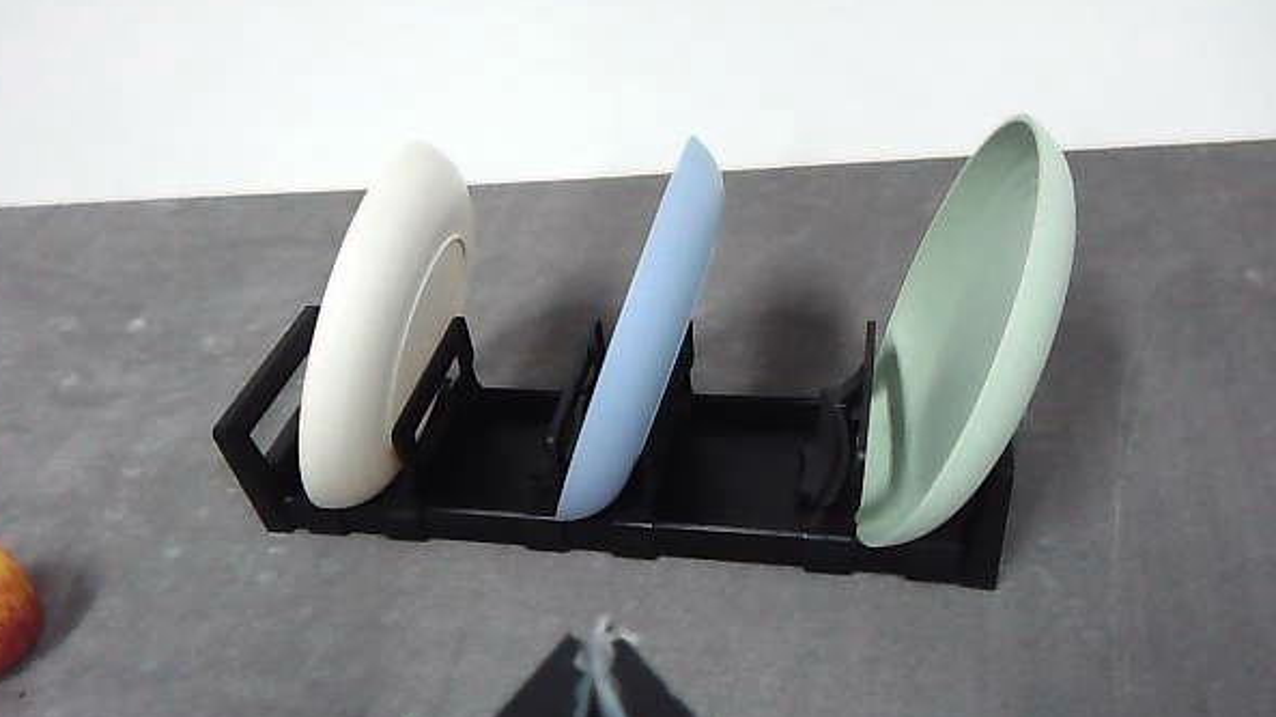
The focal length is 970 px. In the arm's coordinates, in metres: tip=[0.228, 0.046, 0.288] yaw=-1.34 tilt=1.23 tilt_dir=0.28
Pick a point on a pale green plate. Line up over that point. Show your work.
Pale green plate: at (977, 311)
Spot straight below the gripper: below the image
Gap right in the image ≈ 0.156 m
Gap up in the image ≈ 0.309 m
Image right, in the arm's axes = (cos(yaw), sin(yaw)) = (cos(-1.34), sin(-1.34)) = (0.229, -0.973)
Image up, in the arm's axes = (-sin(yaw), cos(yaw)) = (0.973, 0.229)
Move = gap right × image right + gap up × image up = 0.156 × (0.229, -0.973) + 0.309 × (0.973, 0.229) = (0.336, -0.081) m
Target = tip + move = (0.228, 0.046) + (0.336, -0.081) = (0.564, -0.035) m
Length of the move = √(0.336² + (-0.081)²) = 0.346 m
Lined up to begin with (within 0.02 m)? 0.346 ≥ 0.02, so no
